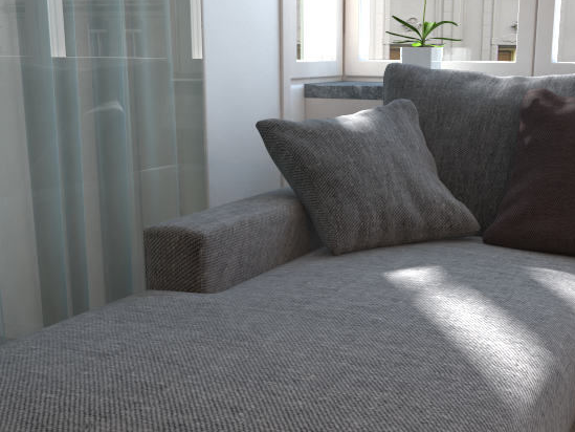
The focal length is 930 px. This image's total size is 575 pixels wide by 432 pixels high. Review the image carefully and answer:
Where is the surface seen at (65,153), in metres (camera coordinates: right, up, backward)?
(-0.49, 0.14, -2.10)

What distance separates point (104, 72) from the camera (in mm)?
2209

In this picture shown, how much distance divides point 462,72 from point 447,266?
78cm

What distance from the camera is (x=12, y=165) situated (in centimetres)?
196

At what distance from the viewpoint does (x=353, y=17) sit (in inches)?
133

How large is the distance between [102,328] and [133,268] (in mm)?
688

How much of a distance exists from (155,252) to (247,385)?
702 millimetres

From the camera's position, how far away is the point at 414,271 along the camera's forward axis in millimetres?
2069

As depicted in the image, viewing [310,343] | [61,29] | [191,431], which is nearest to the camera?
[191,431]

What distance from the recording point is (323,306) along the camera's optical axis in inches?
70.3

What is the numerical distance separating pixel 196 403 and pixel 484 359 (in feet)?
1.62

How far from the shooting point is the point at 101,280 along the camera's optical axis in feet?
7.35

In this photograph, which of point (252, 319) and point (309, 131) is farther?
point (309, 131)

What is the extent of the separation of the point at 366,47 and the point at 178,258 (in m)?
39.1

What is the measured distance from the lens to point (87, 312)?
181cm

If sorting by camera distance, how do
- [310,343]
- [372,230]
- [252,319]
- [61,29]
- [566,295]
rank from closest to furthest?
[310,343], [252,319], [566,295], [61,29], [372,230]

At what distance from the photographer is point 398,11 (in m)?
62.4

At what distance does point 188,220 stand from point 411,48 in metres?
1.29

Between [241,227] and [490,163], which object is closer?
[241,227]

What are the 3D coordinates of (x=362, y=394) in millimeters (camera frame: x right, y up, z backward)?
(109, -259, -1325)

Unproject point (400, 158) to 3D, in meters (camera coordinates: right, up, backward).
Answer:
(0.29, 0.15, -2.42)

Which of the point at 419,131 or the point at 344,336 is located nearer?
the point at 344,336

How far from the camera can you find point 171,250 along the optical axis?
1982 mm
